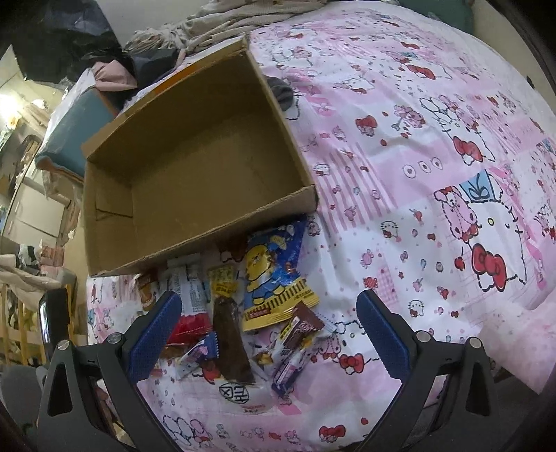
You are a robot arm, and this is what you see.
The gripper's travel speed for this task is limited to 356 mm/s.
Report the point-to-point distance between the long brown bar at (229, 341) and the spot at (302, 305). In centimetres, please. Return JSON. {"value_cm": 8}
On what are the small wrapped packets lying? On a patterned cloth
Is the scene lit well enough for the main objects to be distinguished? Yes, the scene is lit well enough for the main objects to be seen clearly.
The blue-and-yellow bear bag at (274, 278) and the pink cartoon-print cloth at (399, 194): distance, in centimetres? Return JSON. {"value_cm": 15}
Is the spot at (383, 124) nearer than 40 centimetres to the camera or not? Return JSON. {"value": true}
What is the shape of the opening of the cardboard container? Roughly rectangular
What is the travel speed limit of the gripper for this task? The gripper's travel speed is limited to 356 mm/s.
